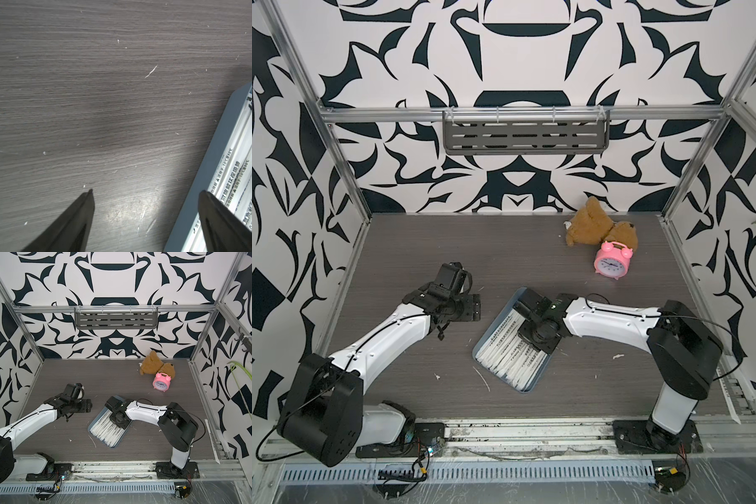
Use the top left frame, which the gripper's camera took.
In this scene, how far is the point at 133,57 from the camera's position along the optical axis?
0.183m

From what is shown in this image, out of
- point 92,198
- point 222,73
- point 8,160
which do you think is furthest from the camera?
point 222,73

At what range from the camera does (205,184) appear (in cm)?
15.5

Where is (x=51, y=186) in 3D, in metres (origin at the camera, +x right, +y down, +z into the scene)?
(-0.082, 0.064, 0.172)

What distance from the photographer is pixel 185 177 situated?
18.3 cm

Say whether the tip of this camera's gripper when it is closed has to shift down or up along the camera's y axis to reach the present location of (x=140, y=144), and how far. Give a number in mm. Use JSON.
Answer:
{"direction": "up", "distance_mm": 25}

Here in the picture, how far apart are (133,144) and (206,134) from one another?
4.12 inches

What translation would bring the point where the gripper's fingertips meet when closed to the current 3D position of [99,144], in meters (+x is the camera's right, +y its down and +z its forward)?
(-0.043, -0.027, 0.081)

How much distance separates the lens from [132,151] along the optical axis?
0.588ft

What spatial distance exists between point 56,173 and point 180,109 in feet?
0.556

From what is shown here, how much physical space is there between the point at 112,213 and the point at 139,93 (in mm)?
142

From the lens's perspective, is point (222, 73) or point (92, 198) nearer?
point (92, 198)

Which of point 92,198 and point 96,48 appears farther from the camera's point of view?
point 96,48

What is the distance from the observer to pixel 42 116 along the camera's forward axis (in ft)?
0.570

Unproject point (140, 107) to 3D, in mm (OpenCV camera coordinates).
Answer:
(20, -23, 182)

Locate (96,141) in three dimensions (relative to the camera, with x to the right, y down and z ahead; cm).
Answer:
(-3.4, 1.7, 17.7)

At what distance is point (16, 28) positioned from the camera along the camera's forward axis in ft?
0.575

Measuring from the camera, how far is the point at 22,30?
176 millimetres

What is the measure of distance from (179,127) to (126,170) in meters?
0.088

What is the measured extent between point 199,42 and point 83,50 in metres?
0.161

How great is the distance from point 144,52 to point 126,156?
13.0 cm

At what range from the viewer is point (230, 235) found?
54 mm

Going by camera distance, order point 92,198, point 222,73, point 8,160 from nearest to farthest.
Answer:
point 92,198, point 8,160, point 222,73

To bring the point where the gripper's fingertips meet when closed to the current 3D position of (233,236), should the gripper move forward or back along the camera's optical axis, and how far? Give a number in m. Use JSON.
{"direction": "back", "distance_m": 0.044}

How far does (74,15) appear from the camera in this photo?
0.591ft

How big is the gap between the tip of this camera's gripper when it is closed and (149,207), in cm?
9.8
